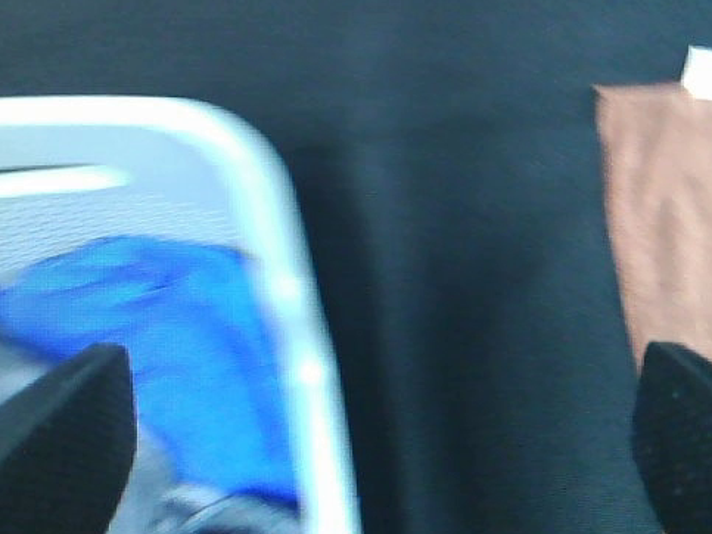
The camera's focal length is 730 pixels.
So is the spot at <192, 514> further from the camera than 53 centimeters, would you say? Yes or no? No
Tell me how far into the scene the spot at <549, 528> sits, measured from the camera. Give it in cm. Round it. Depth: 40 centimeters.
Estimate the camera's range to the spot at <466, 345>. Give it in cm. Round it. Close to 42 centimeters.
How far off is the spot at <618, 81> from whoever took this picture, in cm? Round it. Somewhere near 44 centimeters.
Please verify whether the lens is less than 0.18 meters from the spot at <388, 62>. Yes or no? No
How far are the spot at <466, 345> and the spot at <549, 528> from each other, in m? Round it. I get 0.10 meters.
